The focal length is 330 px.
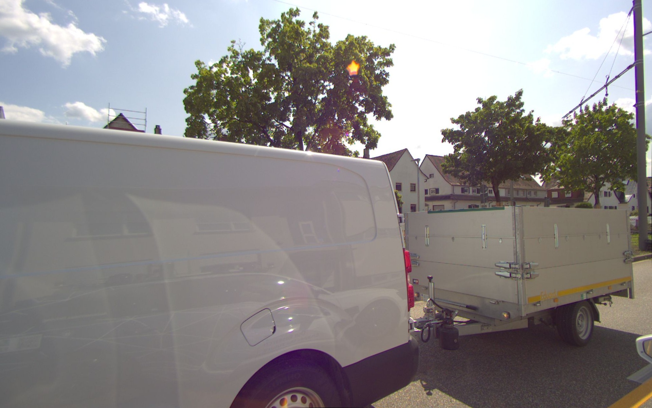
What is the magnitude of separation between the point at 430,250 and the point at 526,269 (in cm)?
178

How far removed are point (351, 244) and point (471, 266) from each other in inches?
106

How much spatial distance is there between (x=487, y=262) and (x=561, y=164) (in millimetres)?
33649

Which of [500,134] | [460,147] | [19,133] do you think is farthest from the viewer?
[460,147]

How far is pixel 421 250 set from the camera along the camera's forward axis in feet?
7.80

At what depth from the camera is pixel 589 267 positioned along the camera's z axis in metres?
3.89

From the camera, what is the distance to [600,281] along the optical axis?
13.7ft

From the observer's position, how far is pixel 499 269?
3803mm

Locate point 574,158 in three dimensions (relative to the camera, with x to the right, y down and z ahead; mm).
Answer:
(22297, -4175, 30346)

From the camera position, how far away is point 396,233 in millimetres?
2295

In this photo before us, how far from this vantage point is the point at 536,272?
3.44 metres

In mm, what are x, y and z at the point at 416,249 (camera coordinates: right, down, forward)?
(622, 288, 2356)

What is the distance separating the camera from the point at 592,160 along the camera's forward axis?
2980 centimetres

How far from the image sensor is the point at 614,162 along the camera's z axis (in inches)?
1288

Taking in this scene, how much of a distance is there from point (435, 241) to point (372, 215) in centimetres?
60

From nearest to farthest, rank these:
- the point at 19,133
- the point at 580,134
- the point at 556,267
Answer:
the point at 19,133 → the point at 556,267 → the point at 580,134

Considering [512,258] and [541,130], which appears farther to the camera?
[541,130]

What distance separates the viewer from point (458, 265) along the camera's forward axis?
14.1ft

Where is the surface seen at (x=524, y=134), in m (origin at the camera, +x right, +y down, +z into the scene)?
(13.12, -4.63, 22.33)

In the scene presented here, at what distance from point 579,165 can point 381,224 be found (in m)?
35.5

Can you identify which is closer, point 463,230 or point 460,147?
point 463,230

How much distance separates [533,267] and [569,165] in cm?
3372
